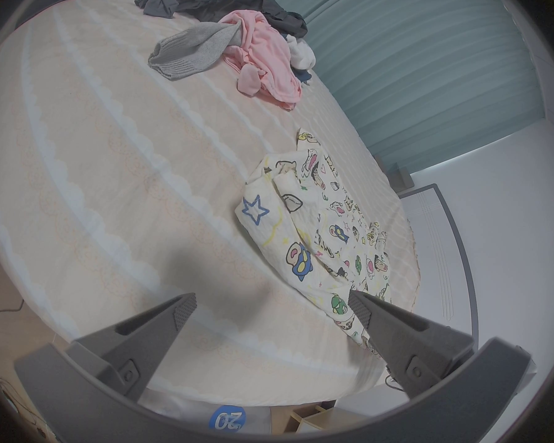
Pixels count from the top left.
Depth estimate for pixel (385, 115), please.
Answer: 1080 millimetres
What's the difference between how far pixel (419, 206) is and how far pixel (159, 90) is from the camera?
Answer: 992 millimetres
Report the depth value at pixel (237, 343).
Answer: 130 millimetres
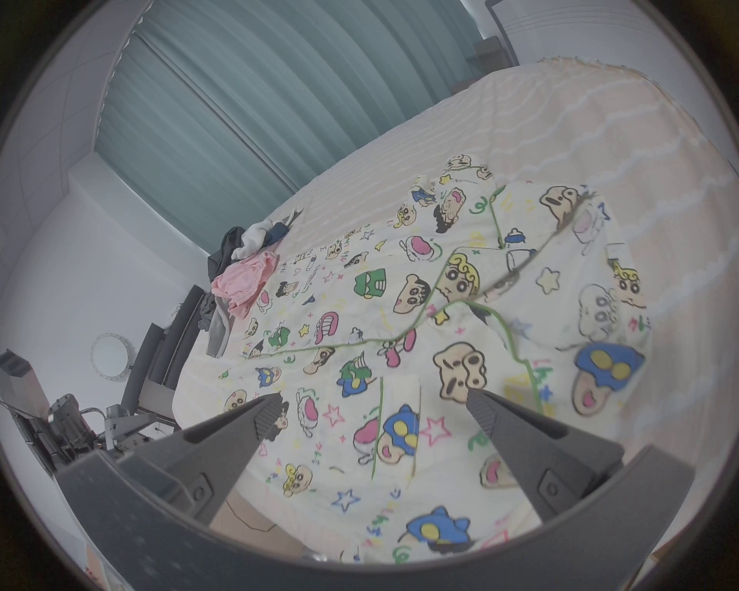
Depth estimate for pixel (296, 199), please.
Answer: 1050 millimetres
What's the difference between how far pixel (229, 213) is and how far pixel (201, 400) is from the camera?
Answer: 1221 millimetres
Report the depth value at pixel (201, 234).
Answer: 1838 millimetres
